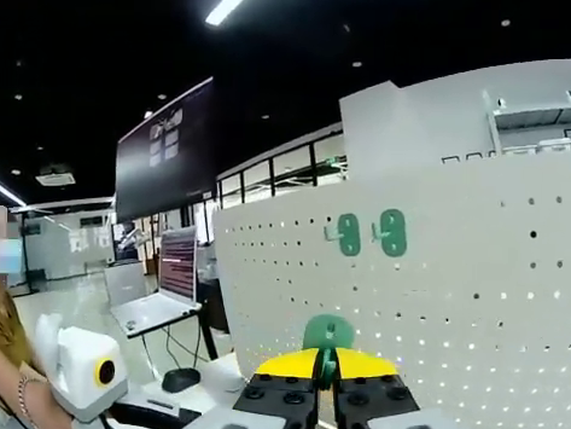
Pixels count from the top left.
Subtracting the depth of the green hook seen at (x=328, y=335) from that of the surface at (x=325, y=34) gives 194.1 centimetres.
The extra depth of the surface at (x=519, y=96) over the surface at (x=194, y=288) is 78.7 centimetres.
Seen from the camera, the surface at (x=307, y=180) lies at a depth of 422.2 centimetres.
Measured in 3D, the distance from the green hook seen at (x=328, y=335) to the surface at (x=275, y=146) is 463.4 centimetres.
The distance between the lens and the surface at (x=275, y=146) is 455.9 centimetres.
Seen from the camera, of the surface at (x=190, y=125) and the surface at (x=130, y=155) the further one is the surface at (x=130, y=155).
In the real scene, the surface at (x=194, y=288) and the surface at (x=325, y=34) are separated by 248.7 centimetres, point to point.
